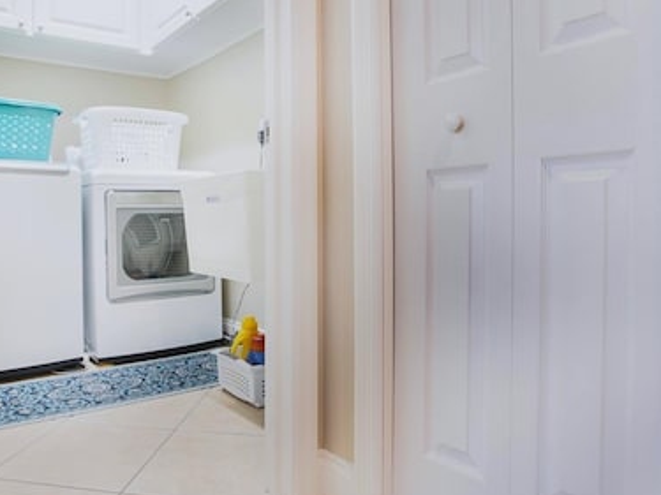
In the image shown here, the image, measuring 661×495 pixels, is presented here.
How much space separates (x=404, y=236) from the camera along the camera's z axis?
3.66 feet

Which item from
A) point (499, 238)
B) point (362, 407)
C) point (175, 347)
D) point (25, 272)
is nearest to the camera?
point (499, 238)

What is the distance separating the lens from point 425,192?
108 centimetres

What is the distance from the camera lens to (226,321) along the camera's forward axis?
270 cm

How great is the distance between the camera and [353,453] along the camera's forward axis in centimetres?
120

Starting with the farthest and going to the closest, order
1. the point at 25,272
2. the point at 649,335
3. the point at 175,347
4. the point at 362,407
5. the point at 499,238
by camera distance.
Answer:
the point at 175,347 > the point at 25,272 > the point at 362,407 > the point at 499,238 > the point at 649,335

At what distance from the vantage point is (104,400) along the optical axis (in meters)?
1.84

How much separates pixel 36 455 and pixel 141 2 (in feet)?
7.04

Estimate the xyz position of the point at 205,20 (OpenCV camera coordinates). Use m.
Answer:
(-0.56, -1.00, 2.25)

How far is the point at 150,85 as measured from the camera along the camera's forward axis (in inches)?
121

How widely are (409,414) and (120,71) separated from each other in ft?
8.65

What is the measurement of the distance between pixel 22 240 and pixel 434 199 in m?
1.70

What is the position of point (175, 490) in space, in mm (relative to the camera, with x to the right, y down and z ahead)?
(-378, 582, 1277)

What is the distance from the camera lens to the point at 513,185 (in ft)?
3.08

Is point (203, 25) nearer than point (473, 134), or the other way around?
point (473, 134)

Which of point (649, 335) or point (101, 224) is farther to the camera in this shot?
point (101, 224)

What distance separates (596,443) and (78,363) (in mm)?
1995

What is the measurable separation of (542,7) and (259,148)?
5.30 feet

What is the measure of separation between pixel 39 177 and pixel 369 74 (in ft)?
5.15

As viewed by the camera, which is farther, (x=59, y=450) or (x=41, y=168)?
(x=41, y=168)

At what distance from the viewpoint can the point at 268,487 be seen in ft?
4.22

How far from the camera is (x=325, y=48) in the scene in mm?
1217

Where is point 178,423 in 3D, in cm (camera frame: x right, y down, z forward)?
(-49, 56, 168)
